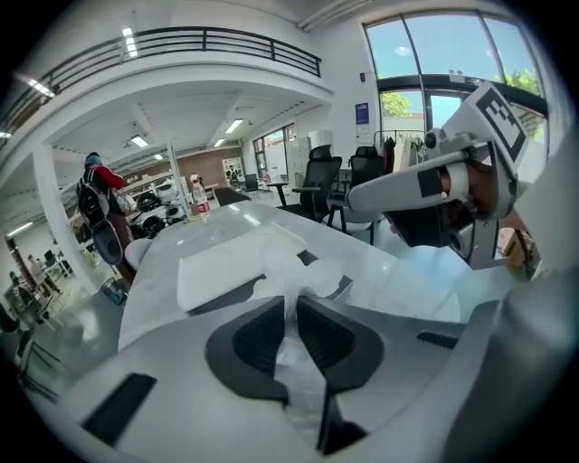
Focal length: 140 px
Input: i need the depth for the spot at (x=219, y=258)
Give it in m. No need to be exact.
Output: About 0.26 m.
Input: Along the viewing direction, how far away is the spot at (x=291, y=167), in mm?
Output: About 3733 mm.
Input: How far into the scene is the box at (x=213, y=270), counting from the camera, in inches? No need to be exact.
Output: About 9 in.
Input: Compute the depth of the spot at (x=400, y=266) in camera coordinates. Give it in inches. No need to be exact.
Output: About 11 in.
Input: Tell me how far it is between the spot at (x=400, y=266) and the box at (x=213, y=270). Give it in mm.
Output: About 419 mm.
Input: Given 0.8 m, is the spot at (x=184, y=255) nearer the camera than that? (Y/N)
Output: Y.
